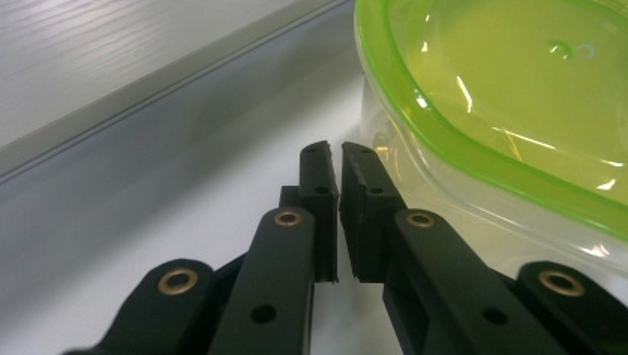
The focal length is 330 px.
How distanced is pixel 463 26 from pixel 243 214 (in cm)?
16.4

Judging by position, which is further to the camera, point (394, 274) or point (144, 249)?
point (144, 249)

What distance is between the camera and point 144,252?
0.103 metres

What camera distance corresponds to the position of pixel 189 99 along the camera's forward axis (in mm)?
133

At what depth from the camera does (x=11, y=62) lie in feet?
0.369

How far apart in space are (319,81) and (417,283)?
0.351 ft

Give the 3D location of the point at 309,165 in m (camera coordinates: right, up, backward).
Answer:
(-0.001, 0.004, -0.098)

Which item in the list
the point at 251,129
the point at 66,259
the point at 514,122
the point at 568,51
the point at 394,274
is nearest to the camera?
the point at 394,274

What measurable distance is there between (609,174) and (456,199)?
0.274 feet

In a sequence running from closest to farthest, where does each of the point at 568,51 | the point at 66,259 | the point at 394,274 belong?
the point at 394,274, the point at 66,259, the point at 568,51

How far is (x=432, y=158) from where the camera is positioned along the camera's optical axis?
12.1 cm

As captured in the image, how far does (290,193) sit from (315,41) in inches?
3.84

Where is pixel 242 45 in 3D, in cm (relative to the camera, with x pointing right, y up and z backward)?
(-3.1, 5.7, -14.1)

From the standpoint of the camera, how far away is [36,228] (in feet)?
0.333

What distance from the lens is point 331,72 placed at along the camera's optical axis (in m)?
0.151

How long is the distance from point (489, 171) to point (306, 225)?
0.079m

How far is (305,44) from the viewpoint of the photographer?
0.157 m

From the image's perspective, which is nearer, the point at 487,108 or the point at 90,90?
the point at 90,90

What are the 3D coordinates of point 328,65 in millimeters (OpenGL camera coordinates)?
(7, 53, -153)

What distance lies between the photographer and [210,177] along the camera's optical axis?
11.8 cm

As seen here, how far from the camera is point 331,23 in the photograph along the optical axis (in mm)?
167

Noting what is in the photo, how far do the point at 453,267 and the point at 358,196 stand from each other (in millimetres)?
31

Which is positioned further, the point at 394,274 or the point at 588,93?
the point at 588,93
